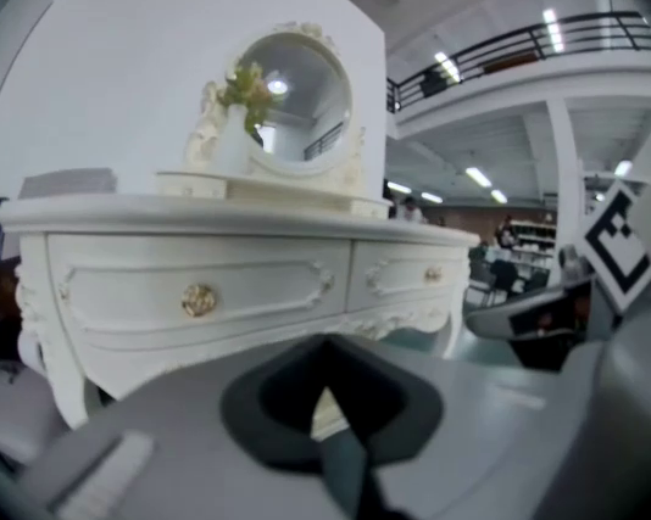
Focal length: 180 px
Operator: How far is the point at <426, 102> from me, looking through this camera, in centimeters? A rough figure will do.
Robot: Roughly 202 centimeters.
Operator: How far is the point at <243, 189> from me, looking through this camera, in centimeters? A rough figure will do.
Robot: Roughly 42 centimeters.
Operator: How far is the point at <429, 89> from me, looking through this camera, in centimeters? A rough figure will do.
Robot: Roughly 213 centimeters.
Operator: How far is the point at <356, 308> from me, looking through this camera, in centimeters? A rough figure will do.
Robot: Roughly 29 centimeters.
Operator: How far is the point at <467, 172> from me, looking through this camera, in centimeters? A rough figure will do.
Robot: Roughly 314 centimeters.
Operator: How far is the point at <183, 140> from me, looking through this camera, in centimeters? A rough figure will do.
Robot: Roughly 39 centimeters.
